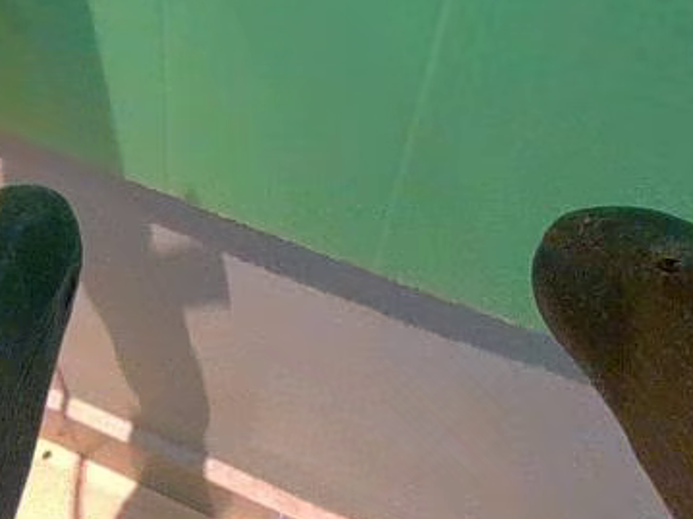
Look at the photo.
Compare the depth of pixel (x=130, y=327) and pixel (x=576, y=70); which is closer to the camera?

Pixel (x=576, y=70) is the nearer one.

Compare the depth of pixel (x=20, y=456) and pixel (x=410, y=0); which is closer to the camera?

Pixel (x=20, y=456) is the nearer one.

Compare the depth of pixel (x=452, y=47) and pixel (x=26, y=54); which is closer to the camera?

Pixel (x=452, y=47) is the nearer one.

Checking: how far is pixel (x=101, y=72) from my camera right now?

Roughly 0.358 m.

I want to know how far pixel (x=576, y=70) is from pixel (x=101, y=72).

About 0.214 m.

